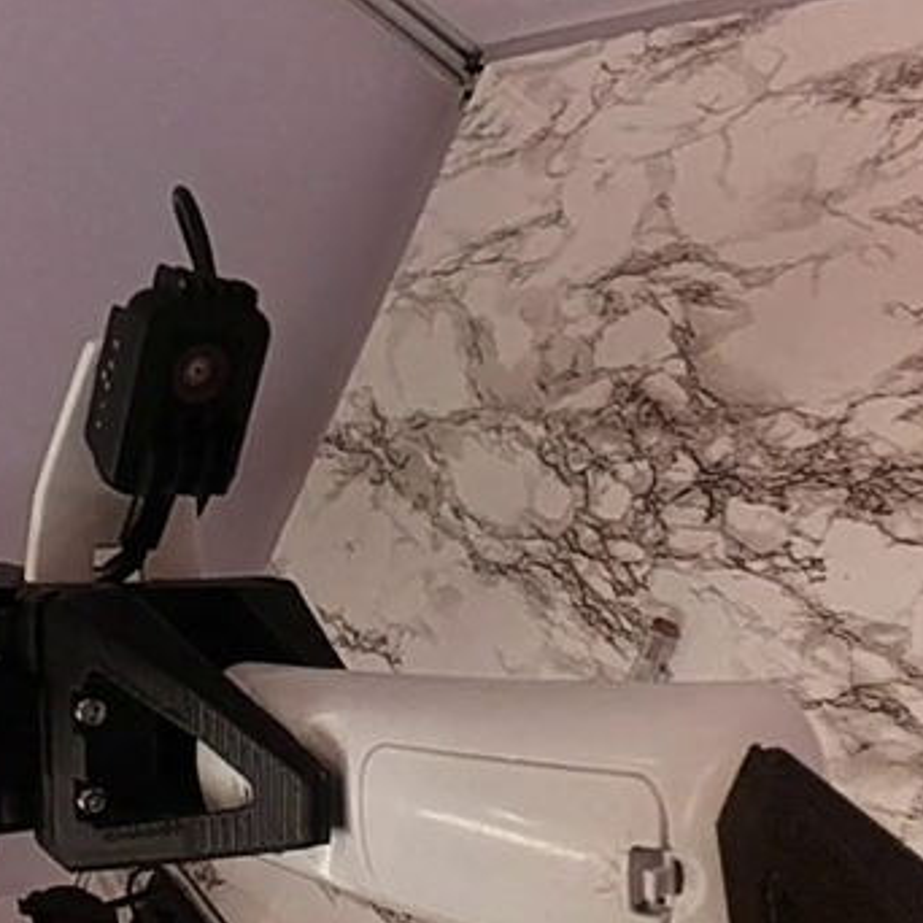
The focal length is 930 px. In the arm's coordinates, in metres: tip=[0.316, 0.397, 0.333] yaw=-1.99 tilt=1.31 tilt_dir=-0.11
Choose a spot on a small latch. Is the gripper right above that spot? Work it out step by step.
Small latch: pixel (649, 881)
Going straight down, the gripper lands at: (552, 850)
Offset right in the picture ≈ 0.015 m
Offset up in the picture ≈ -0.007 m
Picture right, in the arm's axes = (cos(yaw), sin(yaw)) = (cos(-1.99), sin(-1.99)) = (-0.407, -0.913)
Picture up, in the arm's axes = (-sin(yaw), cos(yaw)) = (0.913, -0.407)
Move = offset right · picture right + offset up · picture up = 0.015 · (-0.407, -0.913) + (-0.007) · (0.913, -0.407) = (-0.012, -0.011) m
New position = tip + move = (0.316, 0.397) + (-0.012, -0.011) = (0.304, 0.386) m
Distance to move = √((-0.012)² + (-0.011)²) = 0.016 m
Lined up (within 0.02 m)? 0.016 < 0.02, so yes
